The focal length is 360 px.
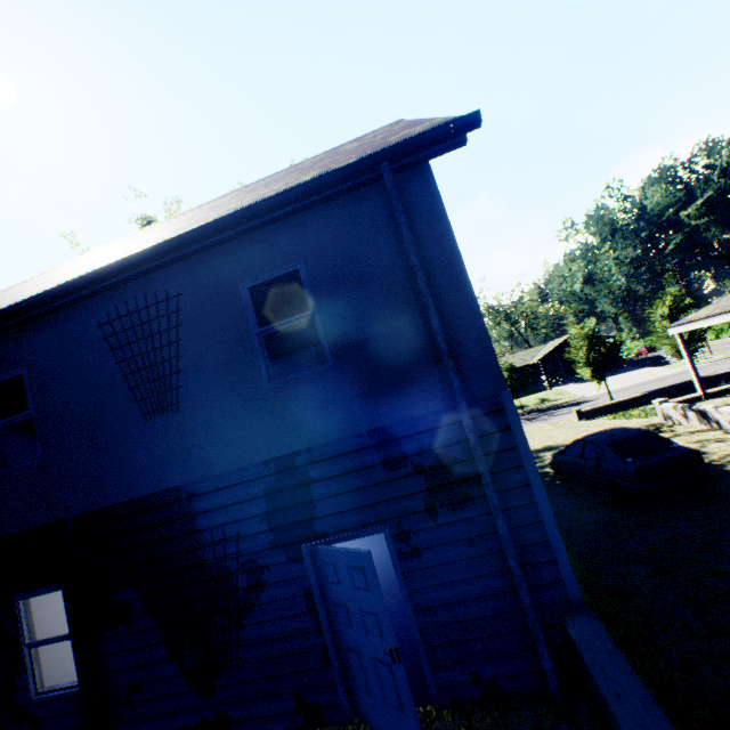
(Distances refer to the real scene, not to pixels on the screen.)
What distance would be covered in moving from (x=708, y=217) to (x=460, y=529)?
9657cm

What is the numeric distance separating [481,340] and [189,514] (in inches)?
189

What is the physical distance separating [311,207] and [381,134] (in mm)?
4649

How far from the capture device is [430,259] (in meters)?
4.90

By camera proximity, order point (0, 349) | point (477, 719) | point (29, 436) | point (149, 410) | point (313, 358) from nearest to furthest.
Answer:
point (477, 719)
point (149, 410)
point (0, 349)
point (313, 358)
point (29, 436)

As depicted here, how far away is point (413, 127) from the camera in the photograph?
6.54 metres

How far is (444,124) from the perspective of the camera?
14.9ft

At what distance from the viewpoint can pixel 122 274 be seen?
5.47 meters

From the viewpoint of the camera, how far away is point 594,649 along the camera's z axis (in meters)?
3.65

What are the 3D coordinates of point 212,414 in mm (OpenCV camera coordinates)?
(-2233, 727, 5352)

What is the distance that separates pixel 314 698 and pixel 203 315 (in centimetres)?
547

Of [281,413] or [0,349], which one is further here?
[0,349]

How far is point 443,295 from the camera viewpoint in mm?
4836

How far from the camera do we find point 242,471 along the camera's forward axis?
5.20m

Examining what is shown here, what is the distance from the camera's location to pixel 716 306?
1485cm

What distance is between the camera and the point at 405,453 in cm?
479

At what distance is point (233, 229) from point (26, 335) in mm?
4132

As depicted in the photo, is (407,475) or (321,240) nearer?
(407,475)

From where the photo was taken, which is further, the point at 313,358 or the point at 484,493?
the point at 313,358

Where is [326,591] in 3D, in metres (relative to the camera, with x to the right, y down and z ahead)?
(-0.51, 3.01, 4.85)

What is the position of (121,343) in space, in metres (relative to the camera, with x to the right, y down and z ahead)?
(-3.82, -0.33, 5.73)

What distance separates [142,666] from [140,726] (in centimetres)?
81

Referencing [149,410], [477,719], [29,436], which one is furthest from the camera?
[29,436]
